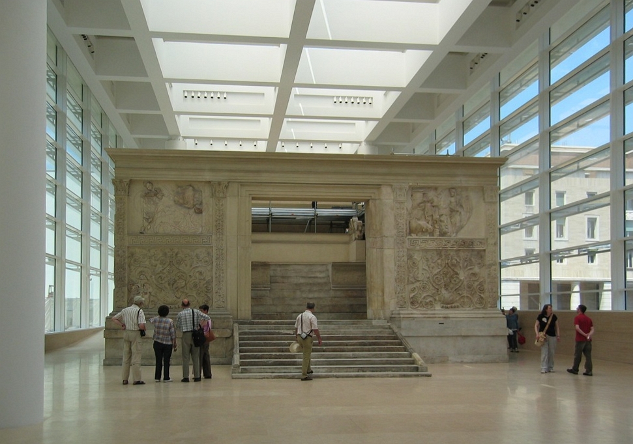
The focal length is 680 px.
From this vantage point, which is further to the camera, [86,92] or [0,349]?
[86,92]

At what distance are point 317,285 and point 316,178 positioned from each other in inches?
212

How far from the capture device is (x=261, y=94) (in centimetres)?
2491

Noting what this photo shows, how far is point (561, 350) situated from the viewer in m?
21.4

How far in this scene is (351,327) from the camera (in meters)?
17.7

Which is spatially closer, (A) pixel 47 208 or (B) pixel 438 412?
(B) pixel 438 412

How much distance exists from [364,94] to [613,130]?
30.3ft

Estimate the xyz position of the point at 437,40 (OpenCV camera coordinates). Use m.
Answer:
(3.31, -4.98, 18.70)

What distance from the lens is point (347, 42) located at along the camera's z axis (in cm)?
1864

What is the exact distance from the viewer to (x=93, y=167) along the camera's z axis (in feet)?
98.8

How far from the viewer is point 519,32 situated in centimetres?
1981

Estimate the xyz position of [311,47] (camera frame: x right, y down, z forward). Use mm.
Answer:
(-144, -5491, 21484)

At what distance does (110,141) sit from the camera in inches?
1283

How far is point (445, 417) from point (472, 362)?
8835mm

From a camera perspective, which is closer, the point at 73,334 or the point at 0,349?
the point at 0,349

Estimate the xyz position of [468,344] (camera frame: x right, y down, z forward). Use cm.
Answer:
(403, 324, 1811)

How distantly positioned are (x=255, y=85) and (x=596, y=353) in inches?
508

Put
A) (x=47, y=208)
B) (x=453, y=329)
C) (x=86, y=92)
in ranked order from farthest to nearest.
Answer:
(x=86, y=92) > (x=47, y=208) > (x=453, y=329)

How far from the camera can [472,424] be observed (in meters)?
9.02

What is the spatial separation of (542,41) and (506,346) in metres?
11.2

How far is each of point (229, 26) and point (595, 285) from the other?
1301cm

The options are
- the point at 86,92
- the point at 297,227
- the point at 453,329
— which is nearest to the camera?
the point at 453,329

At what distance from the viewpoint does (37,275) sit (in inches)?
354
